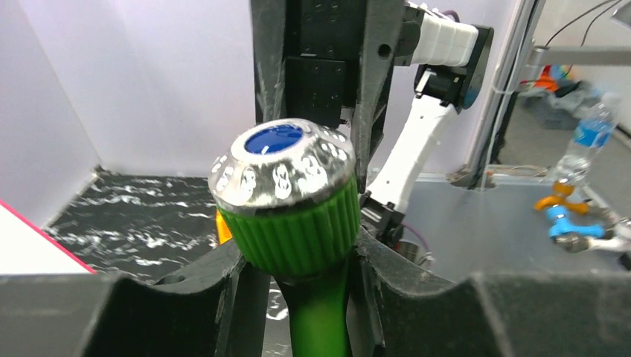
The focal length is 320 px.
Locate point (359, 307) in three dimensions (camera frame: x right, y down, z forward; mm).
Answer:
(14, 36, 91)

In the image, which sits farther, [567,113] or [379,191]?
[567,113]

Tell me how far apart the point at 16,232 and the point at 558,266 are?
3.139ft

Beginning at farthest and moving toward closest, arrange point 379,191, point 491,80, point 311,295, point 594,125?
point 594,125, point 491,80, point 379,191, point 311,295

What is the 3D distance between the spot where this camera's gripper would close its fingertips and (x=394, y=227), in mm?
433

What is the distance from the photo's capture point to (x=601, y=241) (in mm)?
613

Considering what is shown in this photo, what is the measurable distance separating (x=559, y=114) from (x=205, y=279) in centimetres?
320.2

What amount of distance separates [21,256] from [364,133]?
613 mm

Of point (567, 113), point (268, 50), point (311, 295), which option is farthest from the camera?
point (567, 113)

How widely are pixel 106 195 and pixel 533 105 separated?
3.148m

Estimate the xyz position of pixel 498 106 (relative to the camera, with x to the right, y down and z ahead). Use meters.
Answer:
(0.406, -0.160, 0.683)

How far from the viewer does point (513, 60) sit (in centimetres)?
62.3

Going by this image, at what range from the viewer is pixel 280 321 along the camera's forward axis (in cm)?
54.0

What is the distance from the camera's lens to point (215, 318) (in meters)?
0.062

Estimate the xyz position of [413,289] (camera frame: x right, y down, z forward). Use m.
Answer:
(0.020, 0.021, 0.061)

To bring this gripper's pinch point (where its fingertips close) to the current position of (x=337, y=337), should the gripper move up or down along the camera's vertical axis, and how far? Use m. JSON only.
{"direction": "down", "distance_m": 0.029}

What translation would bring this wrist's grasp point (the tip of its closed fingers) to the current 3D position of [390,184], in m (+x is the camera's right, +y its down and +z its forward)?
(0.137, -0.012, 0.390)

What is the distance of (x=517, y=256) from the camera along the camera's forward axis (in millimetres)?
626

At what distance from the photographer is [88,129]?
87.3 cm

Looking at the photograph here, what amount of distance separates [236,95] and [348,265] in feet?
2.375

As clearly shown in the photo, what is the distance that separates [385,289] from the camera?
0.063m

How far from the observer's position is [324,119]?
0.230 m

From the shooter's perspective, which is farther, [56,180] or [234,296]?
[56,180]

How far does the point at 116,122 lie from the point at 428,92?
0.779 metres

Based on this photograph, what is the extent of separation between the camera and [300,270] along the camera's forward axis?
0.088 m

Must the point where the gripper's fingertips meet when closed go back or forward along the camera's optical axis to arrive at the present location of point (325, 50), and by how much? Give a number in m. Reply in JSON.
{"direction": "forward", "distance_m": 0.058}

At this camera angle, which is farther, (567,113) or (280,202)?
(567,113)
